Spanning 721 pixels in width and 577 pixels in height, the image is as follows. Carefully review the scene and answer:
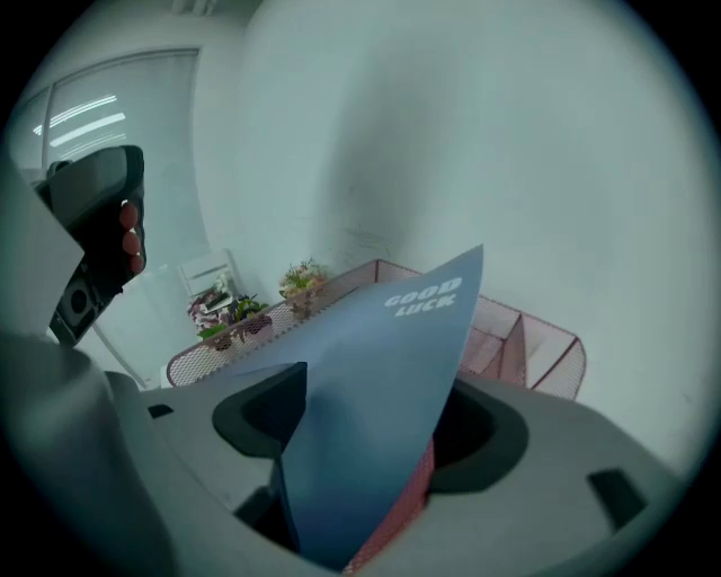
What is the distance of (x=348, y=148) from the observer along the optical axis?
30.3cm

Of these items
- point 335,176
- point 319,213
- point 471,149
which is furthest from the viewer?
point 319,213

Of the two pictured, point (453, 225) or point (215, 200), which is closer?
point (453, 225)

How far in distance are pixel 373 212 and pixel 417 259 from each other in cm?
13.3

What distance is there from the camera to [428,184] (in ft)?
0.810

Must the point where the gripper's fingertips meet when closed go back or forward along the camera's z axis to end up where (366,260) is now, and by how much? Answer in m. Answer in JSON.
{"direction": "forward", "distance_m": 0.289}

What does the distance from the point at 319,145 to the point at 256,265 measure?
66.7cm

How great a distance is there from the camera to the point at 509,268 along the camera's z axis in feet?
0.712

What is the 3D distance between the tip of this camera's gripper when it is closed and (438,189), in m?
0.282

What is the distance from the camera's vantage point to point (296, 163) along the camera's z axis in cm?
39.7

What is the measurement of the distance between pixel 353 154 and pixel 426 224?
0.214 m

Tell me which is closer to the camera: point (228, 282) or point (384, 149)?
point (384, 149)

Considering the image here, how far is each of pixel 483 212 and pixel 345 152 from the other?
29.9 cm

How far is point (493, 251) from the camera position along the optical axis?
22.4cm

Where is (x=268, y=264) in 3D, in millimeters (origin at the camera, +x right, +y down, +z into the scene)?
(-405, -93, 697)

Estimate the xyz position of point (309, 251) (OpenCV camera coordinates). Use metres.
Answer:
(-0.156, -0.103, 0.504)

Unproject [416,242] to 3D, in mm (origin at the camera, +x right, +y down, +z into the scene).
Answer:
(105, -80, 305)

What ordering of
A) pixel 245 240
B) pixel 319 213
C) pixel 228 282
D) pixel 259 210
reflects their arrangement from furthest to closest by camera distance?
pixel 228 282 → pixel 245 240 → pixel 259 210 → pixel 319 213

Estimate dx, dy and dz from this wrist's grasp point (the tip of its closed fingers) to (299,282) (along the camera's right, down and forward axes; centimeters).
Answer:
(-16.4, -6.1, 35.3)

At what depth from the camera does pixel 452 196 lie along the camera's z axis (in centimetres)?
23.2

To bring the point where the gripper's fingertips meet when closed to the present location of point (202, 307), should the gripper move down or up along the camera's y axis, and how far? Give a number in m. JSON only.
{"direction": "down", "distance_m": 0.098}

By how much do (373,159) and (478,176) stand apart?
0.630ft

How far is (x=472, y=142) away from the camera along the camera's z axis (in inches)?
6.95

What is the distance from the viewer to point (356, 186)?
33.4 centimetres

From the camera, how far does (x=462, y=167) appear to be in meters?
0.203

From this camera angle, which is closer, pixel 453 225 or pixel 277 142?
pixel 453 225

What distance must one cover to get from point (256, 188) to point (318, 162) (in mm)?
364
